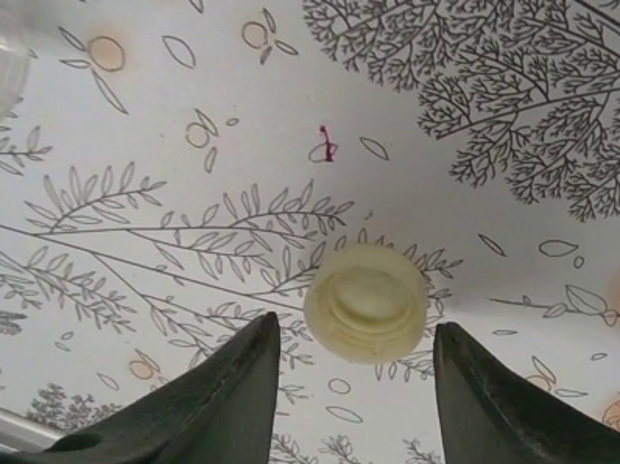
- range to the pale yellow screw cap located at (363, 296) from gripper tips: 1 cm
